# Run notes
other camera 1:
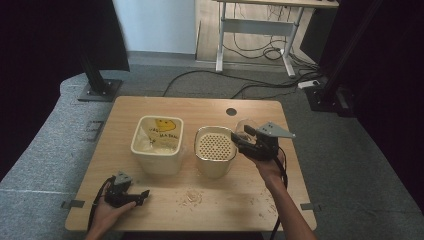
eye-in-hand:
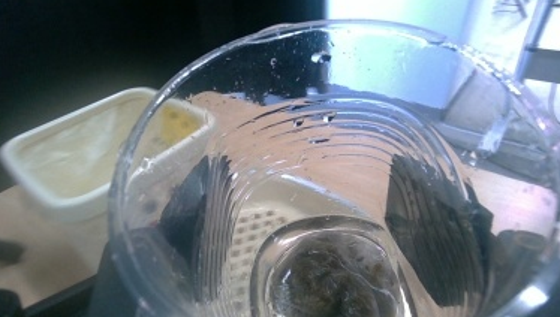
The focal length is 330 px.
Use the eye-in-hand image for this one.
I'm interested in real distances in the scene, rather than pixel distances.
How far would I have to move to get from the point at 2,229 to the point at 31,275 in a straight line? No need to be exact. 11 centimetres
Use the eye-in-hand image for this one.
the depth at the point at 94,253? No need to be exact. 38 centimetres
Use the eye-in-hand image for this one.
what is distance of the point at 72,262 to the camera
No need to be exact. 37 centimetres
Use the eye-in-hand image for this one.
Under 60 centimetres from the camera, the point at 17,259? yes
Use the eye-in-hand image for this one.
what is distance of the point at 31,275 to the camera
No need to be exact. 36 centimetres
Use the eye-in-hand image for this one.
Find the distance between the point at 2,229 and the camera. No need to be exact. 42 centimetres
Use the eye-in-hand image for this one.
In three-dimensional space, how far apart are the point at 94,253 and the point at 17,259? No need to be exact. 9 centimetres
